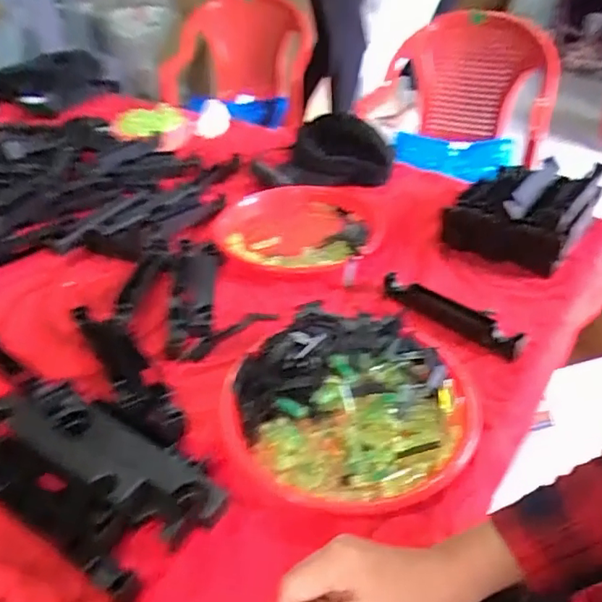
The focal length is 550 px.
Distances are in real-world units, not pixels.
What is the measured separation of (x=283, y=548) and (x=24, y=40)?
2474 millimetres

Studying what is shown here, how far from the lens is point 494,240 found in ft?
2.617

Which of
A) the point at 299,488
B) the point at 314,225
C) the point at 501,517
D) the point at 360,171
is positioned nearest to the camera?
the point at 501,517

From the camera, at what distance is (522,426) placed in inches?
23.10

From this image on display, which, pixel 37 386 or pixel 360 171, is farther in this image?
pixel 360 171

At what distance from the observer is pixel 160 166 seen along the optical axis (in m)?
1.056

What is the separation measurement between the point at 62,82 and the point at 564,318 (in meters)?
1.284

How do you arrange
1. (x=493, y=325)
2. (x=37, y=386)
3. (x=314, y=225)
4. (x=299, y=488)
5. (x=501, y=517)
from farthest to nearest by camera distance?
1. (x=314, y=225)
2. (x=493, y=325)
3. (x=37, y=386)
4. (x=299, y=488)
5. (x=501, y=517)

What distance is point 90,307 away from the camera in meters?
0.737

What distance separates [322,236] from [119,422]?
0.482 meters

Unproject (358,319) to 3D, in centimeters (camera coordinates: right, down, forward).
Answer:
(6.7, 2.1, 63.3)

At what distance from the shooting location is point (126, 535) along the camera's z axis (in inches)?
18.33

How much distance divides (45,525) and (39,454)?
2.57 inches

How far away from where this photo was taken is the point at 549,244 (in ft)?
2.589

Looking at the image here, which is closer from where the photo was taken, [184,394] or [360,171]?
[184,394]

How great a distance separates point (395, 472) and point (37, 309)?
50.9 centimetres

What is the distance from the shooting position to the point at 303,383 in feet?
1.861

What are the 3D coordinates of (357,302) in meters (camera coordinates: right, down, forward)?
(0.077, 0.001, 0.742)

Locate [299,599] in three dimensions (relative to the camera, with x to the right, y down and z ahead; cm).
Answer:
(-0.1, 20.7, 37.8)

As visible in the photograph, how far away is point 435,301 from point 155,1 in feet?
7.796

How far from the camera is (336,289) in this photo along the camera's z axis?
0.762 metres

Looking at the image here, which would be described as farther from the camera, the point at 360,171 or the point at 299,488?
the point at 360,171

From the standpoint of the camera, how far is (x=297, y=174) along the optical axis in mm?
976
